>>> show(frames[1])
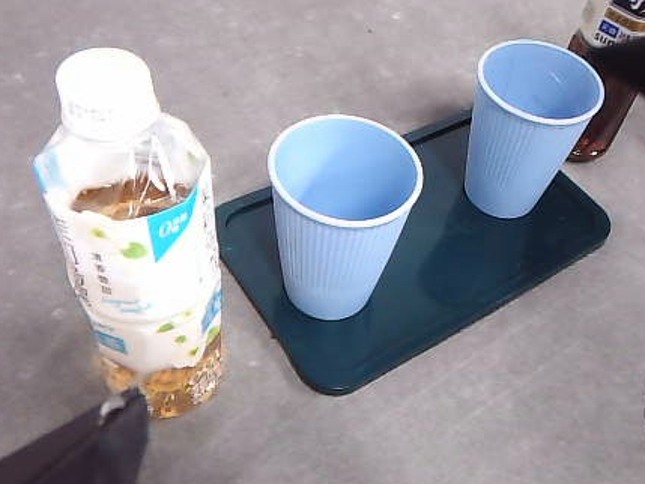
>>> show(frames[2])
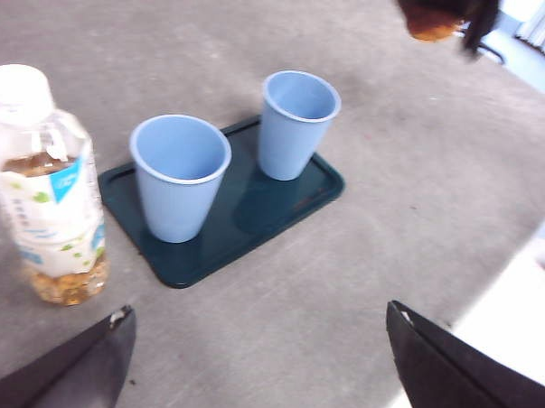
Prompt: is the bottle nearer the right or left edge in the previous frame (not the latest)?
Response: Left

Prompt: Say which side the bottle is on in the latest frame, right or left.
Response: Left

